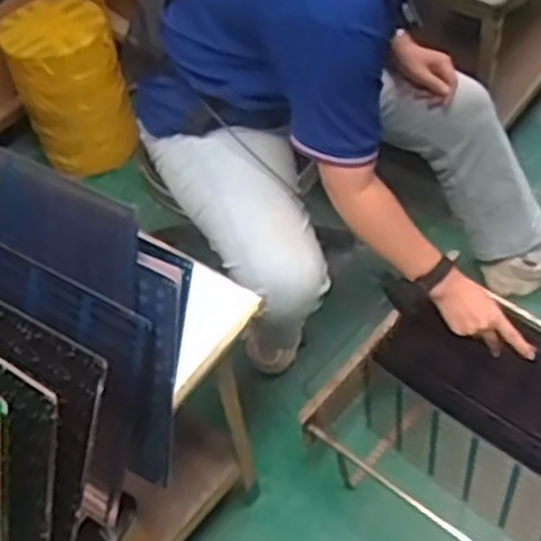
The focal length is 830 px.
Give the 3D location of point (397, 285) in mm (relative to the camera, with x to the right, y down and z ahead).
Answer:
(186, 21, 1215)

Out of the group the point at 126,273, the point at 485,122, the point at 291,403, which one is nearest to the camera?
the point at 126,273

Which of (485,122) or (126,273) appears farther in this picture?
(485,122)

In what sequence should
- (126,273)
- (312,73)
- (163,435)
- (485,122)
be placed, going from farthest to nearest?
(485,122)
(312,73)
(163,435)
(126,273)

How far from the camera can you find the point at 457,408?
1.23m

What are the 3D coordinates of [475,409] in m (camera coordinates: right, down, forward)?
(0.303, 0.205, 1.230)

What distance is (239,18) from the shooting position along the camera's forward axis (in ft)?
3.43

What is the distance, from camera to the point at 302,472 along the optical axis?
1.47 meters

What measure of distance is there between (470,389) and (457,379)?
0.02 metres

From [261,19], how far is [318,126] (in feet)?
0.54

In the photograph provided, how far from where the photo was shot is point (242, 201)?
119.8 cm

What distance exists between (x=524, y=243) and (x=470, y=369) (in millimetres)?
418

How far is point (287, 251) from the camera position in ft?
3.82

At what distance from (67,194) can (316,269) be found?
0.49 m

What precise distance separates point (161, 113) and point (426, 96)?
0.43 meters

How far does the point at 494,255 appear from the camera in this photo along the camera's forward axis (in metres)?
1.62

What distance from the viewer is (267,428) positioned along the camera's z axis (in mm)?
1520

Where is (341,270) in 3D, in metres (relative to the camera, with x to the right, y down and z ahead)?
(0.142, 0.000, 1.649)

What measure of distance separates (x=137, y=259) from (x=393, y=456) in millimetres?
861

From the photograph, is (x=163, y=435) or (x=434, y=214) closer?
(x=163, y=435)

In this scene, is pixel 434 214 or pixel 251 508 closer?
pixel 251 508

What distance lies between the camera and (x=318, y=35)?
0.97 m

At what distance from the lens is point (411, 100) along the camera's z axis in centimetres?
136.9
